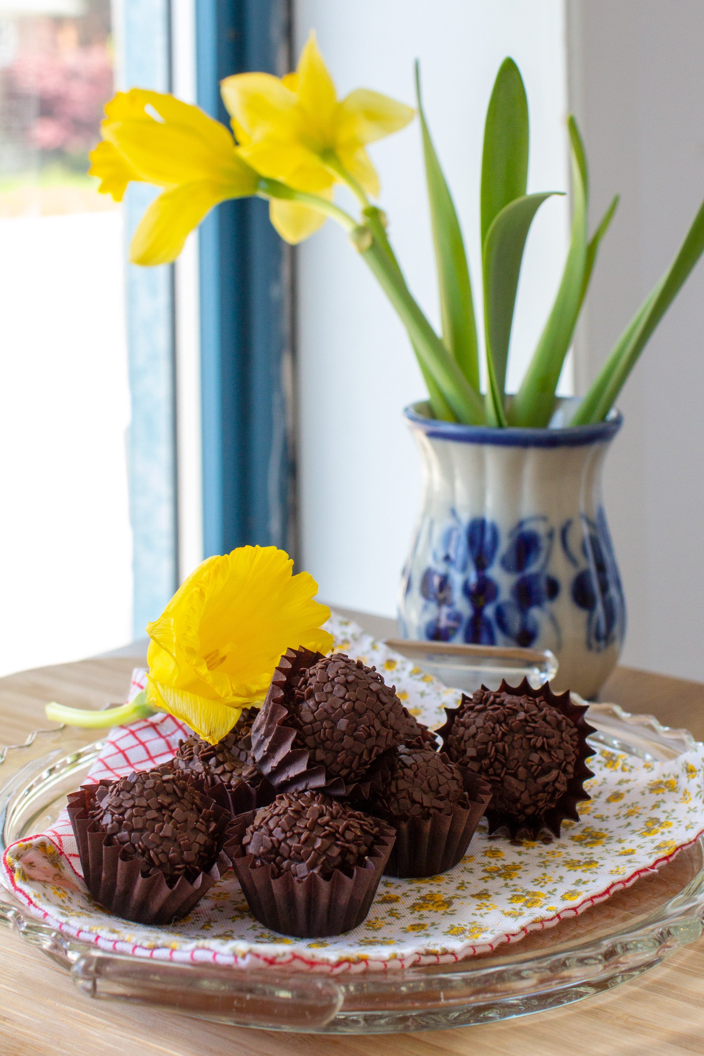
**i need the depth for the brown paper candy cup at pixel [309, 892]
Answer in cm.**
about 39.2 cm

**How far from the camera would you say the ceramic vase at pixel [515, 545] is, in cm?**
about 56.6 cm

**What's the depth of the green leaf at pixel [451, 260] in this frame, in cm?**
about 59.6 cm

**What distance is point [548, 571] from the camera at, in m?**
about 0.566 m

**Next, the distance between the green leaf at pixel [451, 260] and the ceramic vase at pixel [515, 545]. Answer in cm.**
about 10.9 cm

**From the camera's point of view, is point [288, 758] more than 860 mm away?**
no

